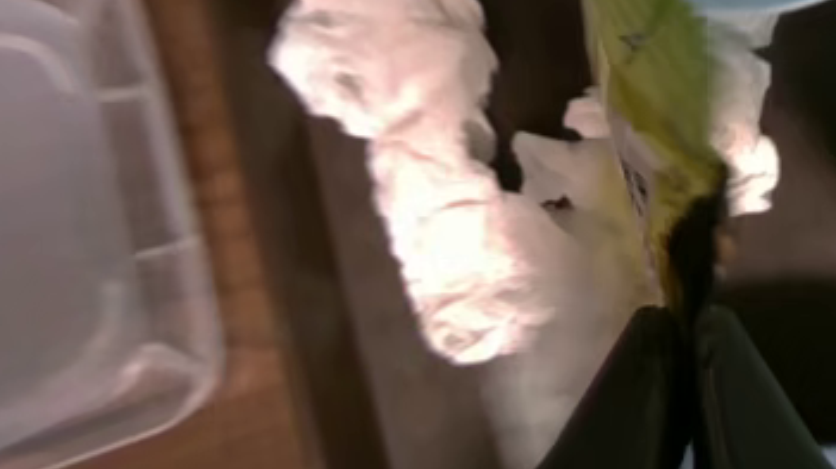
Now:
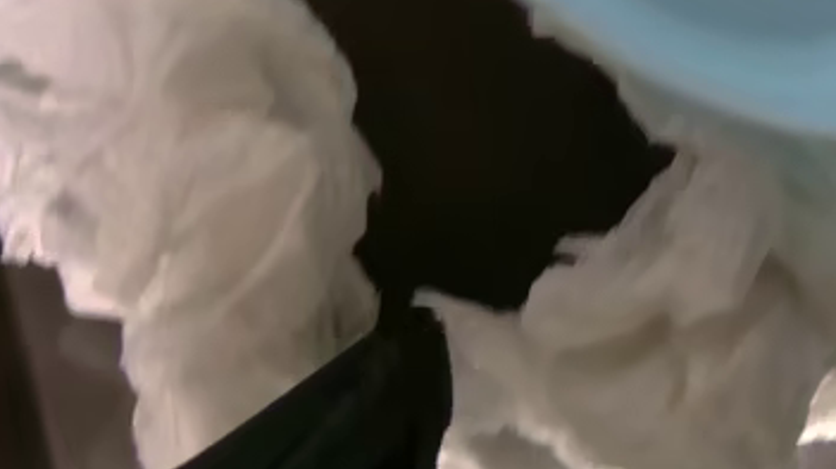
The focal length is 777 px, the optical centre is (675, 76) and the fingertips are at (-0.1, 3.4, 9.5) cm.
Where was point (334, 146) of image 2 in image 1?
[473, 42]
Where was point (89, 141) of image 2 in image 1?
[359, 45]
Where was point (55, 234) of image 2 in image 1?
[340, 94]
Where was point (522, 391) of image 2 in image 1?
[574, 174]
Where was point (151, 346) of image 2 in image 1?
[387, 143]
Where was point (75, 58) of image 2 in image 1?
[351, 4]
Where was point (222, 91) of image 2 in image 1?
[420, 15]
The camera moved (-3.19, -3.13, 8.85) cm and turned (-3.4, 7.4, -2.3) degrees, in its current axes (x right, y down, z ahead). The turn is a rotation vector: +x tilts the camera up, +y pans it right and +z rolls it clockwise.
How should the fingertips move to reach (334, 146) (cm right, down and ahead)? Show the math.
Same point in image 1: (473, 42)
Lens distortion: small
Corrected for the turn = (473, 42) rotated by (3.4, -7.4, 2.3) degrees = (363, -18)
Parallax in y = -18 − 146 = -164 px
Pixels from centre = -18 − 76 = -94 px
Depth = (focal length × move down − pixels from centre × move ahead) / parallax = (777 × (-3.13) − (-94) × 8.85) / (-164) = (-2432.01 − (-831.9)) / (-164) = -1600.11 / (-164) = 9.8 cm
Right of the camera = (x − centre x) × depth / focal length = (334 − 675) × 9.8 / 777 = -4.3 cm
Down from the camera = (y − centre y) × depth / focal length = (146 − 76) × 9.8 / 777 = 0.9 cm
Offset = (right, down, depth) − fingertips = (-4.3, 0.9, 9.8) − (-0.1, 3.4, 9.5) = (-4.2, -2.5, 0.3) cm
Between the fingers? no
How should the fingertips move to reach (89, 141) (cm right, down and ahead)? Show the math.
Same point in image 1: (359, 45)
Lens distortion: small
Corrected for the turn = (359, 45) rotated by (3.4, -7.4, 2.3) degrees = (236, -21)
Parallax in y = -21 − 141 = -162 px
Pixels from centre = -21 − 76 = -97 px
Depth = (focal length × move down − pixels from centre × move ahead) / parallax = (777 × (-3.13) − (-97) × 8.85) / (-162) = (-2432.01 − (-858.45)) / (-162) = -1573.56 / (-162) = 9.7 cm
Right of the camera = (x − centre x) × depth / focal length = (89 − 675) × 9.7 / 777 = -7.3 cm
Down from the camera = (y − centre y) × depth / focal length = (141 − 76) × 9.7 / 777 = 0.8 cm
Offset = (right, down, depth) − fingertips = (-7.3, 0.8, 9.7) − (-0.1, 3.4, 9.5) = (-7.2, -2.6, 0.2) cm
Between the fingers? no
